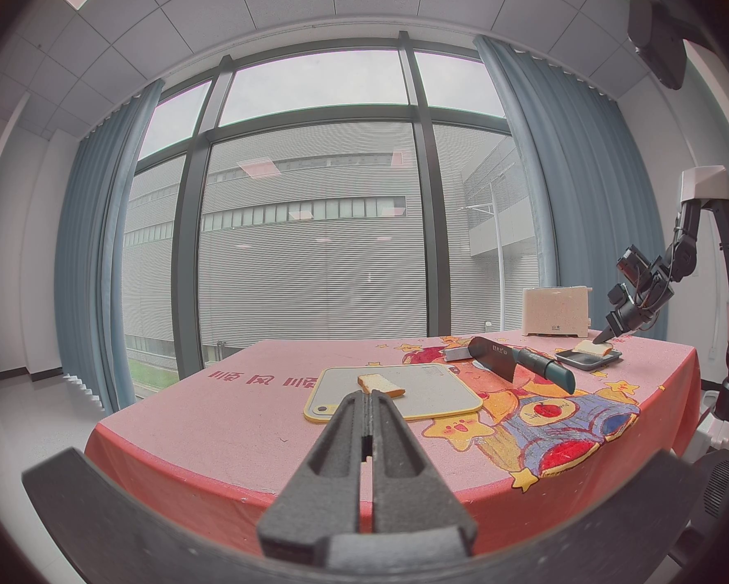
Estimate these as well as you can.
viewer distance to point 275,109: 113.0 cm.
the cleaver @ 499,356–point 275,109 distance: 181.7 cm.
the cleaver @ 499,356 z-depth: 35.8 cm.
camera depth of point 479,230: 107.7 cm.
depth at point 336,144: 113.4 cm.
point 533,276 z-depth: 107.3 cm.
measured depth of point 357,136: 113.2 cm.
